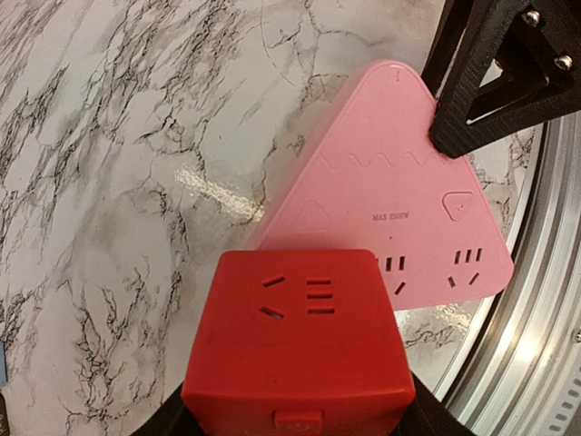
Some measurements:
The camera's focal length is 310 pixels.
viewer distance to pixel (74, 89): 0.20m
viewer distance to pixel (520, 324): 0.16m
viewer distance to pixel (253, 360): 0.07m
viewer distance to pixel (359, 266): 0.10m
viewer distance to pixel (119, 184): 0.19m
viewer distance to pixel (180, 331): 0.17m
